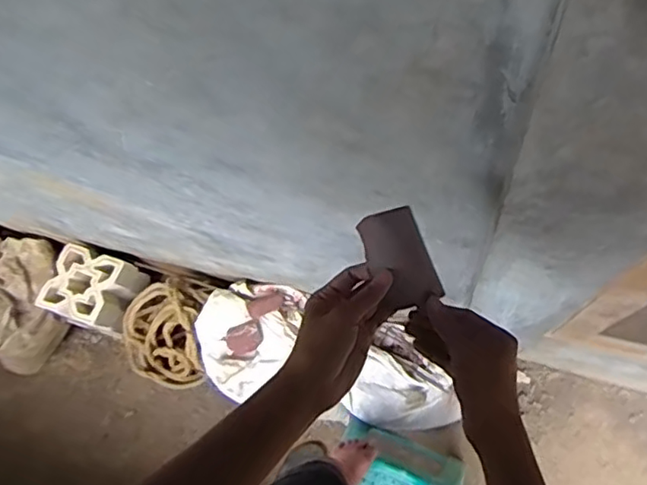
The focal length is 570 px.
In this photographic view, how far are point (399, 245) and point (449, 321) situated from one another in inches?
3.42

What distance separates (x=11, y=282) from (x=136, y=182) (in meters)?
1.00

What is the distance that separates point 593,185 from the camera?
1.612ft

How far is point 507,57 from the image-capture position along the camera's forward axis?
39.7cm

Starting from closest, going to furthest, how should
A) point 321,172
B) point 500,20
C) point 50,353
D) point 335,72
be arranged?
1. point 500,20
2. point 335,72
3. point 321,172
4. point 50,353

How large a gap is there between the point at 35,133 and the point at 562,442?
5.363 feet

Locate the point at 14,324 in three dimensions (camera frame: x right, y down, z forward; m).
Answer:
(-0.851, 0.214, 1.827)

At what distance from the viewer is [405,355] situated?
1.58 metres

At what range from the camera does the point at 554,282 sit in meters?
0.82

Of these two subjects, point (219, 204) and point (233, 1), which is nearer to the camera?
point (233, 1)

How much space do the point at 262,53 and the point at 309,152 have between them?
20.3 cm

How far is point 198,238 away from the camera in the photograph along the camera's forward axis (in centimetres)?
132.3

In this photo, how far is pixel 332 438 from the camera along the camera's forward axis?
1779 millimetres

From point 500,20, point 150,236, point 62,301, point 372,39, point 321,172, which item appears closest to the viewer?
point 500,20

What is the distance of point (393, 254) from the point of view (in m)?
0.57

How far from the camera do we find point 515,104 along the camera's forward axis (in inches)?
18.05

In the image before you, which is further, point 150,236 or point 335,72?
point 150,236

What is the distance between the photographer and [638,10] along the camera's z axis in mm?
280

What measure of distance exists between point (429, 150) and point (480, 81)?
15.8 centimetres

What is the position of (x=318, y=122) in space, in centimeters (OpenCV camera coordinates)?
(-0.3, -12.9, 61.1)

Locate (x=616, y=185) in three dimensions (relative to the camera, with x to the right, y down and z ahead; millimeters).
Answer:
(264, -50, 482)

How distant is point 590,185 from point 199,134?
0.47 metres

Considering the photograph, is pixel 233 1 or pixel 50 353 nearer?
pixel 233 1
